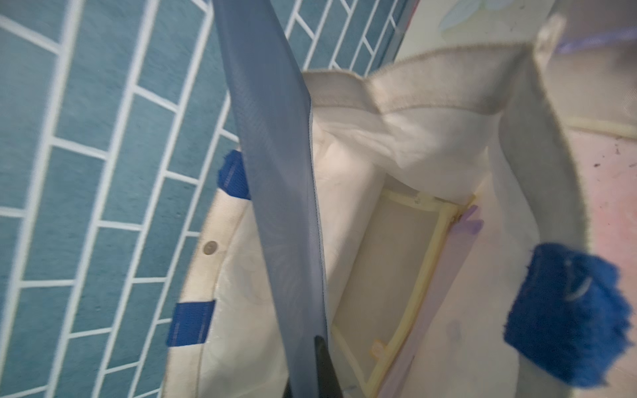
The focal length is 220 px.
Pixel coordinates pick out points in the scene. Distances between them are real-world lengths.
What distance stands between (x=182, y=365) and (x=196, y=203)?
0.515 feet

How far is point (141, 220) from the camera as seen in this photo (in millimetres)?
238

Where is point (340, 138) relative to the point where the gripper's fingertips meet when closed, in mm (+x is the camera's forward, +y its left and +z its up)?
(110, -26, 113)

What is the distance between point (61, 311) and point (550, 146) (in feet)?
1.243

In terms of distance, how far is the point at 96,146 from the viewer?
0.194 metres

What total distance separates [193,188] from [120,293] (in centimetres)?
13.6

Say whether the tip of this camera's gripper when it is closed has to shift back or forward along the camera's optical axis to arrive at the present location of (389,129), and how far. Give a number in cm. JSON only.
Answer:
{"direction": "forward", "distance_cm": 4.7}

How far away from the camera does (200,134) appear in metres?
0.244

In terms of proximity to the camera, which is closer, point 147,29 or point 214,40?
point 147,29

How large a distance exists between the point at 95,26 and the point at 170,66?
1.97 inches

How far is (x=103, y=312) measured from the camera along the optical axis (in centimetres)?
24.7

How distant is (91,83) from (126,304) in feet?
0.716

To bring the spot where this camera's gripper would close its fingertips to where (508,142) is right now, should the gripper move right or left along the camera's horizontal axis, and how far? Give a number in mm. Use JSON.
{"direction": "right", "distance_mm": 80}

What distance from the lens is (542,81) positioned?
0.071 m

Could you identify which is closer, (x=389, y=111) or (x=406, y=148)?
(x=389, y=111)

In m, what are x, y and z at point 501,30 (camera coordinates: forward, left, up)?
(0.275, -0.234, 0.209)

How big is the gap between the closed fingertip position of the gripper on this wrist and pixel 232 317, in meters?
0.177

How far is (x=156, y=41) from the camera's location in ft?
0.637

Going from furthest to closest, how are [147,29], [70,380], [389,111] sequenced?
[70,380], [147,29], [389,111]

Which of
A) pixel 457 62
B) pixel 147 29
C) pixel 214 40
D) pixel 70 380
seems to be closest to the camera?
pixel 457 62

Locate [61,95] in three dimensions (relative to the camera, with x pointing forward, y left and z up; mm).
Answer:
(171, 193, 84)

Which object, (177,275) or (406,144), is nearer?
(406,144)

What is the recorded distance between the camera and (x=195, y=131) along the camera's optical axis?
239 millimetres

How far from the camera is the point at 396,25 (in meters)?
0.378

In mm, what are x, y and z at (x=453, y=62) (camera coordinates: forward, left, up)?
(87, -55, 54)

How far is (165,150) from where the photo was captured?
22.8 centimetres
